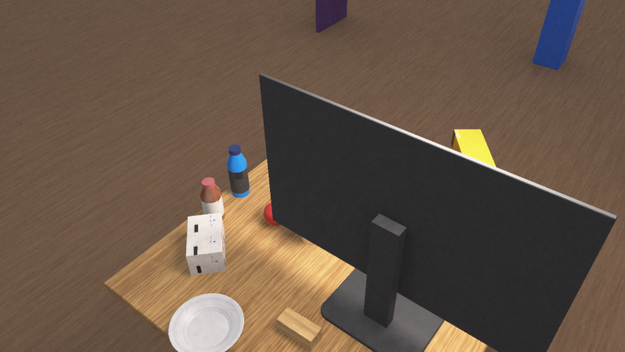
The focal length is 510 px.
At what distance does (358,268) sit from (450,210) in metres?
0.30

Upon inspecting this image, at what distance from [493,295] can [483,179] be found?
0.726ft

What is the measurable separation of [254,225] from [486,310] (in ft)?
1.99

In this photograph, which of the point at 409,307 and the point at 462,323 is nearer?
the point at 462,323

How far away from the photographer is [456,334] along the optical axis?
1.01 m

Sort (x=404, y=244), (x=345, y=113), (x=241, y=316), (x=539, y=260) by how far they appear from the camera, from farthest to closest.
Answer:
(x=241, y=316), (x=404, y=244), (x=345, y=113), (x=539, y=260)

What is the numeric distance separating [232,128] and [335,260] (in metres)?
1.83

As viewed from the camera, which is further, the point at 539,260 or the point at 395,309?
the point at 395,309

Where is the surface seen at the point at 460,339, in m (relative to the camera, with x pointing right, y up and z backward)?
(0.295, -0.324, -1.004)

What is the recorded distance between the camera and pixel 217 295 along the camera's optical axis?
1.07 meters

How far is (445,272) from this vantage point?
85.3 centimetres

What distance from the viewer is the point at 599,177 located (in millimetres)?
2489

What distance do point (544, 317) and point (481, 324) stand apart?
124 mm

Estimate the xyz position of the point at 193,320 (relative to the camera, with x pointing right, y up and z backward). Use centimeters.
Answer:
(-24.5, -29.8, -104.1)

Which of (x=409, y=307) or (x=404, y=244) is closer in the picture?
(x=404, y=244)

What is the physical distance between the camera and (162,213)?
2.35 metres

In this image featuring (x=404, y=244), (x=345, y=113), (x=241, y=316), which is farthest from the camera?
(x=241, y=316)

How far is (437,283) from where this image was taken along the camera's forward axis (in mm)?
881

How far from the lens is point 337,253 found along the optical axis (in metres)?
1.03

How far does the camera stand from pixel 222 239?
1.16 metres

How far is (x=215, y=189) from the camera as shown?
1210 mm

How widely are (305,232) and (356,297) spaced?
0.576ft

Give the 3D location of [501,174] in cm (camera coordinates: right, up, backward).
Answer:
(25.4, 0.1, -67.8)
